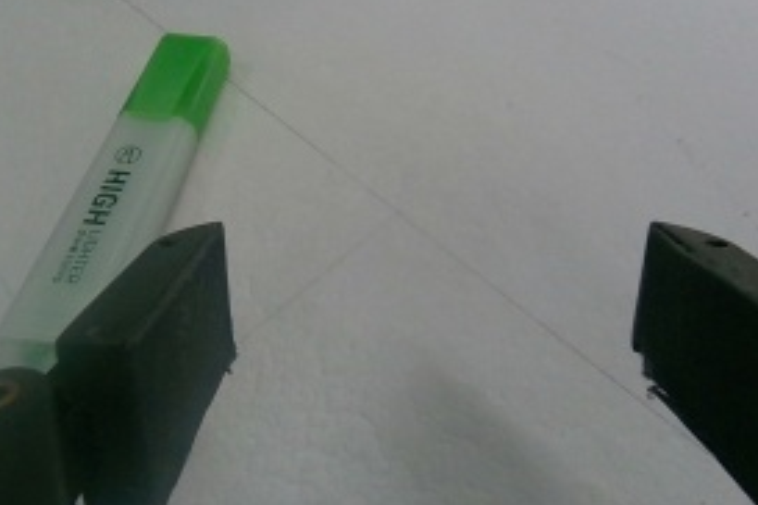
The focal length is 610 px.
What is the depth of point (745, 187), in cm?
18.7
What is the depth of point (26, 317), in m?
0.138
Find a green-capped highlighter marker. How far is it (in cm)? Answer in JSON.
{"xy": [112, 220], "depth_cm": 15.4}
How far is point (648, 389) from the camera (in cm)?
14.8
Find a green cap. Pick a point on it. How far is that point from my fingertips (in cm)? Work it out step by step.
Where the fingertips would meet: pixel (427, 262), depth ≈ 11.2 cm
Green cap: pixel (181, 81), depth ≈ 18.6 cm
Ahead = object depth - fingertip depth = 18.6 - 11.2 = 7.4 cm
Right of the fingertips ≈ -7.0 cm
Down from the fingertips ≈ -5.1 cm
Straight-line distance = √(ahead² + right² + down²) = √(7.4² + (-7.0)² + (-5.1)²) = 11.4 cm
